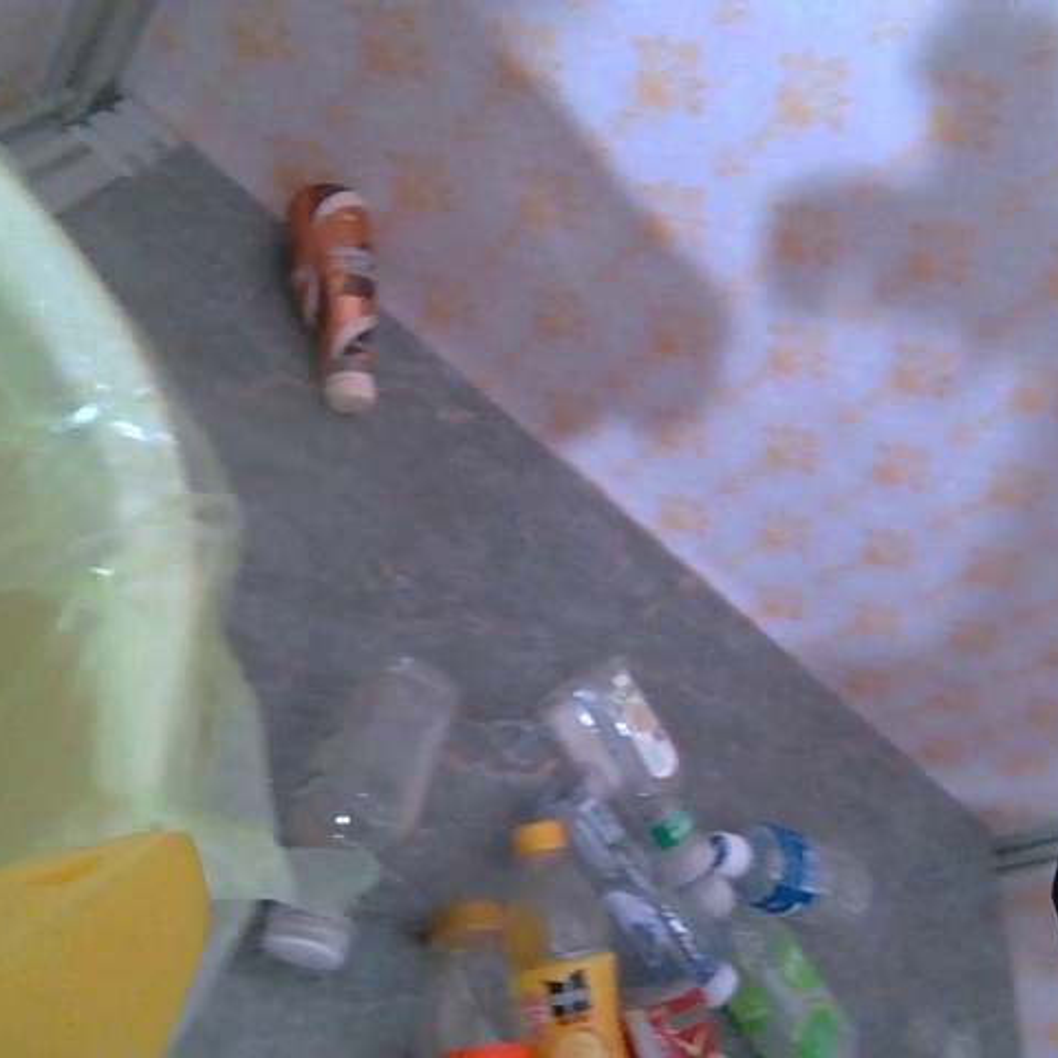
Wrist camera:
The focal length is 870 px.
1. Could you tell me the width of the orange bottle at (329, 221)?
About 2.1 in.
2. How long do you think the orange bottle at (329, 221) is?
Best guess, 6.7 in.
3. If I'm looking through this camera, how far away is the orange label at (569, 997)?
Depth: 18.7 in.
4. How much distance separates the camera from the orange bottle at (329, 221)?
The camera is 24.2 in from the orange bottle at (329, 221).
